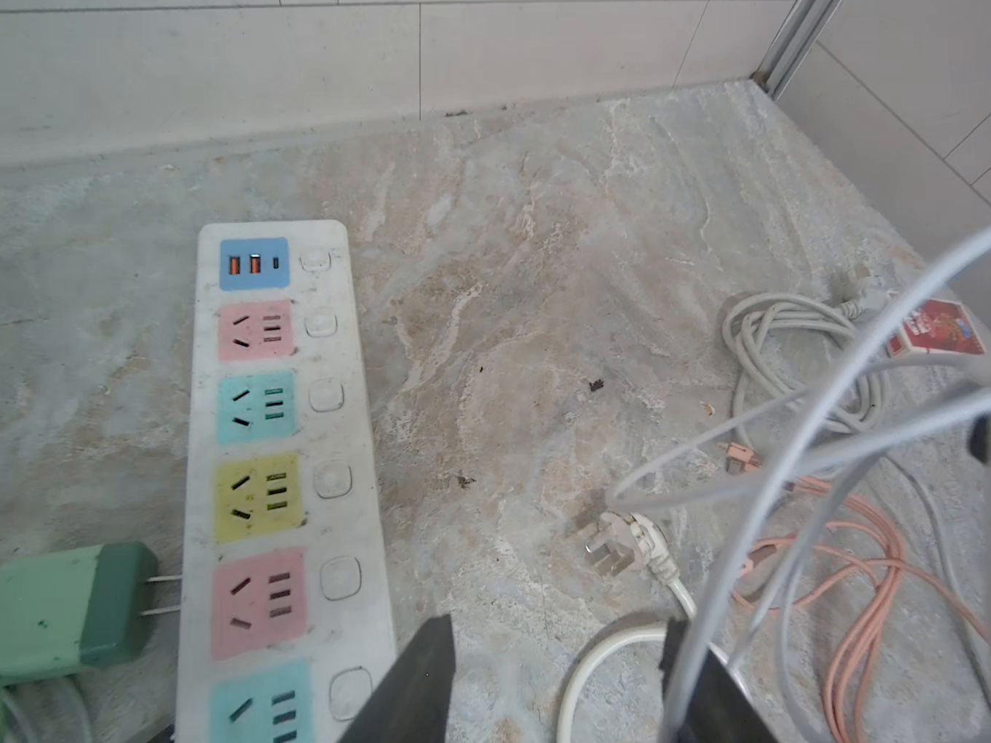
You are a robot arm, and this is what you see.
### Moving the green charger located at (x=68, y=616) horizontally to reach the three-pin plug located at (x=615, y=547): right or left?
right

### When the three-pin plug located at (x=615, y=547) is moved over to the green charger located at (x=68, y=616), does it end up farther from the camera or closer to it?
closer

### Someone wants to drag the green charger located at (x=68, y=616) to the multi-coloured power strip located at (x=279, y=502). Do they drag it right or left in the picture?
right

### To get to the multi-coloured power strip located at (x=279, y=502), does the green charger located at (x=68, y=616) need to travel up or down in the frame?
up

